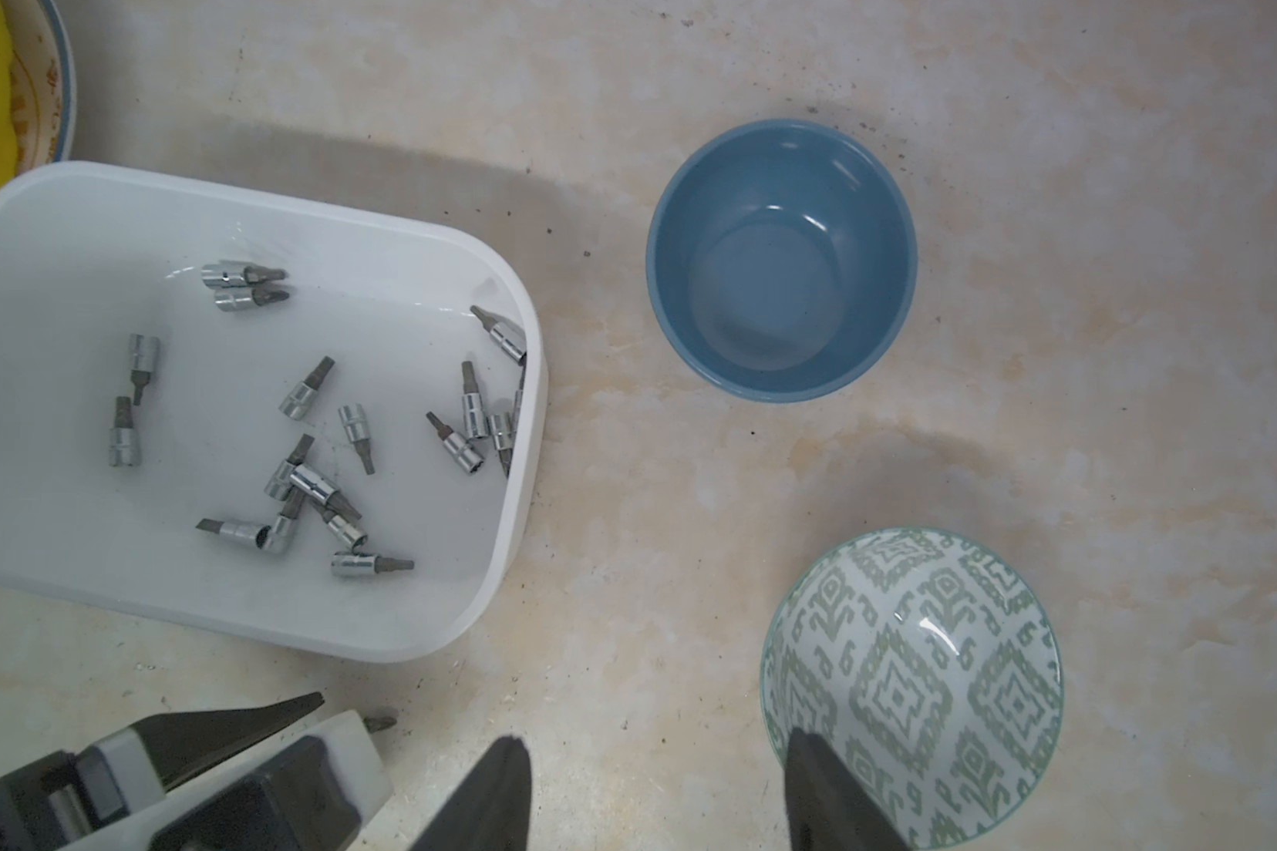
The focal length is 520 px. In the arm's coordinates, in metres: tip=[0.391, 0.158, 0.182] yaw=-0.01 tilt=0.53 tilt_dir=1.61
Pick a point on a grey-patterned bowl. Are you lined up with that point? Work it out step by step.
Grey-patterned bowl: pixel (914, 678)
Going straight down, the gripper lands at: (671, 573)
Offset right in the picture ≈ 0.115 m
Offset up in the picture ≈ -0.042 m
Picture right, in the arm's axes = (cos(yaw), sin(yaw)) = (cos(-0.01), sin(-0.01)) = (1.000, -0.010)
Picture up, in the arm's axes = (-sin(yaw), cos(yaw)) = (0.010, 1.000)
Move = offset right × picture right + offset up × picture up = 0.115 × (1.000, -0.010) + (-0.042) × (0.010, 1.000) = (0.115, -0.043) m
Goal = tip + move = (0.391, 0.158) + (0.115, -0.043) = (0.506, 0.115) m
Distance to move = √(0.115² + (-0.043)²) = 0.123 m
Lined up (within 0.02 m)? 0.123 ≥ 0.02, so no
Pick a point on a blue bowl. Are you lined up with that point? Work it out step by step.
Blue bowl: pixel (781, 261)
Going straight down, the gripper lands at: (671, 573)
Offset right in the picture ≈ 0.054 m
Offset up in the picture ≈ 0.147 m
Picture right, in the arm's axes = (cos(yaw), sin(yaw)) = (cos(-0.01), sin(-0.01)) = (1.000, -0.010)
Picture up, in the arm's axes = (-sin(yaw), cos(yaw)) = (0.010, 1.000)
Move = offset right × picture right + offset up × picture up = 0.054 × (1.000, -0.010) + 0.147 × (0.010, 1.000) = (0.055, 0.146) m
Goal = tip + move = (0.391, 0.158) + (0.055, 0.146) = (0.446, 0.304) m
Distance to move = √(0.055² + 0.146²) = 0.156 m
Lined up (within 0.02 m)? 0.156 ≥ 0.02, so no
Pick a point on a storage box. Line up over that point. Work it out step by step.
Storage box: pixel (517, 517)
Going straight down, the gripper lands at: (671, 573)
Offset right in the picture ≈ -0.062 m
Offset up in the picture ≈ 0.029 m
Picture right, in the arm's axes = (cos(yaw), sin(yaw)) = (cos(-0.01), sin(-0.01)) = (1.000, -0.010)
Picture up, in the arm's axes = (-sin(yaw), cos(yaw)) = (0.010, 1.000)
Move = offset right × picture right + offset up × picture up = -0.062 × (1.000, -0.010) + 0.029 × (0.010, 1.000) = (-0.062, 0.030) m
Goal = tip + move = (0.391, 0.158) + (-0.062, 0.030) = (0.329, 0.188) m
Distance to move = √((-0.062)² + 0.030²) = 0.069 m
Lined up before the move (within 0.02 m)? 0.069 ≥ 0.02, so no
